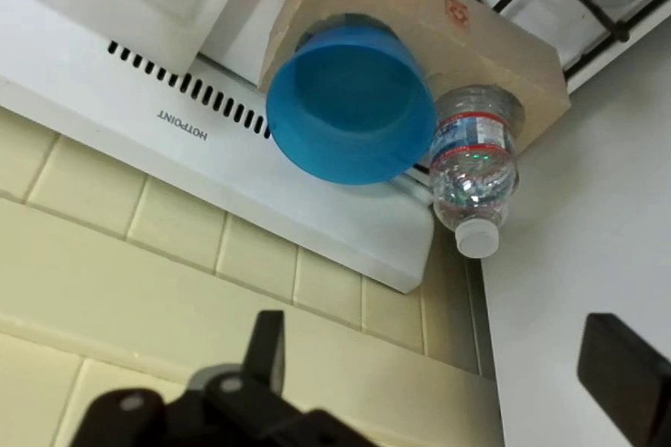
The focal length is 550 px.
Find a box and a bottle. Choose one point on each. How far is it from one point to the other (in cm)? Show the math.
Box: at (503, 53), depth ≈ 40.9 cm
Bottle: at (474, 162), depth ≈ 39.2 cm
Difference in the image plane ≈ 8.8 cm
Depth difference = 40.9 - 39.2 = 1.7 cm
Straight-line distance = √(difference in the image plane² + depth difference²) = √(8.8² + 1.7²) = 9.0 cm
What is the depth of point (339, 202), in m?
0.577
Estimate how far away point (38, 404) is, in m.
0.378
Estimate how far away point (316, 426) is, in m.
0.094
